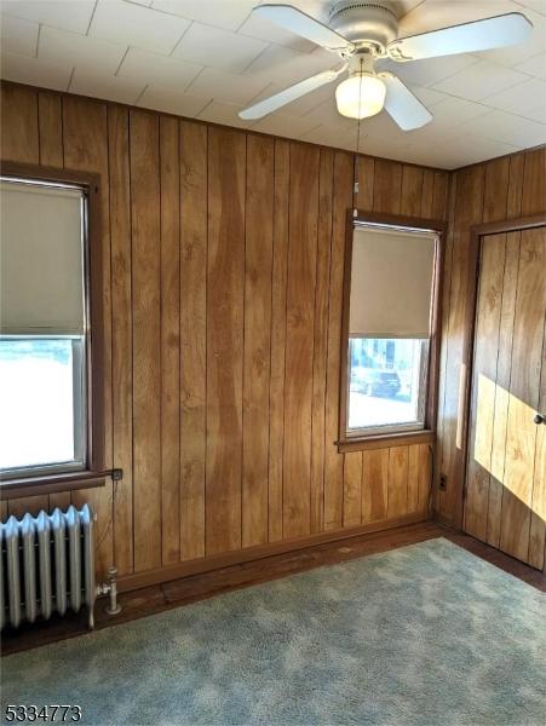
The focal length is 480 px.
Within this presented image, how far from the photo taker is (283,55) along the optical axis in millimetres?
1934

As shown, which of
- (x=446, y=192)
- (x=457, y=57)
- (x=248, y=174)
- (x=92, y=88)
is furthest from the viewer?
(x=446, y=192)

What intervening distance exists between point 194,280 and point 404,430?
196 centimetres

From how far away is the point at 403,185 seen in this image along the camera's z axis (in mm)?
3344

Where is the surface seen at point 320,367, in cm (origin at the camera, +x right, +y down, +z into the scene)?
(31, 3, 315)

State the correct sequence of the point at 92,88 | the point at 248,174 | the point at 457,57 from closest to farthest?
the point at 457,57, the point at 92,88, the point at 248,174

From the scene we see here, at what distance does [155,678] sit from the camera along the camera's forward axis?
79.4 inches

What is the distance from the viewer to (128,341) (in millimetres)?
2582

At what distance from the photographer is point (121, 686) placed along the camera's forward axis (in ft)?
6.46

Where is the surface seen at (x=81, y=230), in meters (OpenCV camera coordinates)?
(-0.97, -0.68, 2.44)

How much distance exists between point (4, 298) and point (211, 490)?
1.53 meters

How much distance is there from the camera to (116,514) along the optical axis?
2.62 m

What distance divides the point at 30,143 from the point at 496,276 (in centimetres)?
286

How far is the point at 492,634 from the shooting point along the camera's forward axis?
234 cm

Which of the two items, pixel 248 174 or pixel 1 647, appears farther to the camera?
pixel 248 174

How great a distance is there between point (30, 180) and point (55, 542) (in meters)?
1.74

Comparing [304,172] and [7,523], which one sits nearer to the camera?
[7,523]

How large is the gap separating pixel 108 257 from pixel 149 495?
4.35ft

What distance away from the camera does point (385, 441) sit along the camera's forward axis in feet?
11.3

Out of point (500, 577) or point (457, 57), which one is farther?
point (500, 577)

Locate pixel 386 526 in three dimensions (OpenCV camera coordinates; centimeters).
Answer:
(84, 121, 354)

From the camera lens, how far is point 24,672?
6.69 ft

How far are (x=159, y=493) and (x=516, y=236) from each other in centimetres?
274
